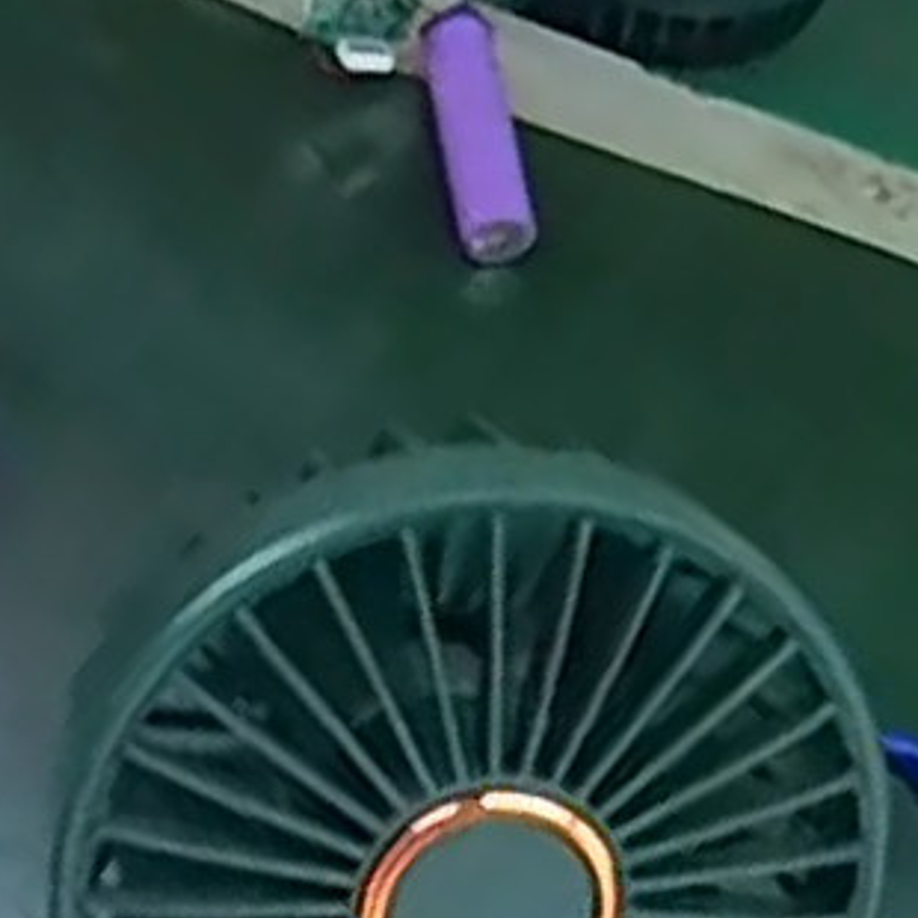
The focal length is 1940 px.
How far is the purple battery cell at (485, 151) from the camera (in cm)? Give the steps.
Edge pixels: (447, 6), (505, 267)
Real size ≈ 6.9 cm
Apparent size = sqrt((505 - 447)^2 + (267 - 6)^2) = 267 px
Distance = focal length * real size / apparent size = 1940 * 6.9 / 267 = 50.1 cm
